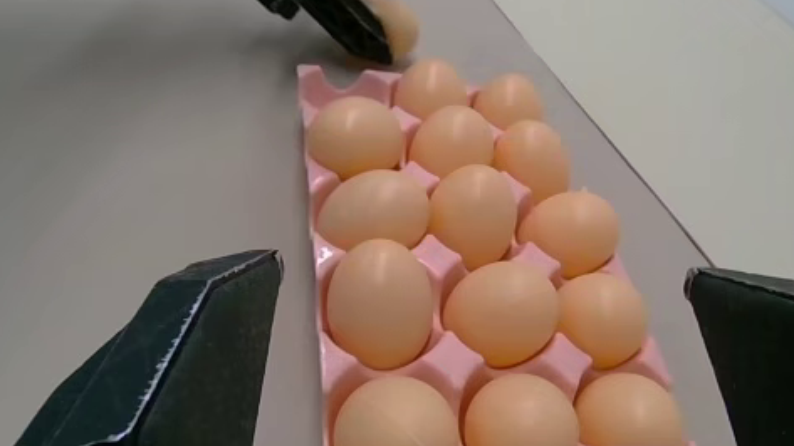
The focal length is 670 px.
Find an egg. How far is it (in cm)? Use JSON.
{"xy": [380, 297], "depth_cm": 23.4}
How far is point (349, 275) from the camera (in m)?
0.238
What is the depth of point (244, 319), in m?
0.084
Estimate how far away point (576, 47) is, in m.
0.521
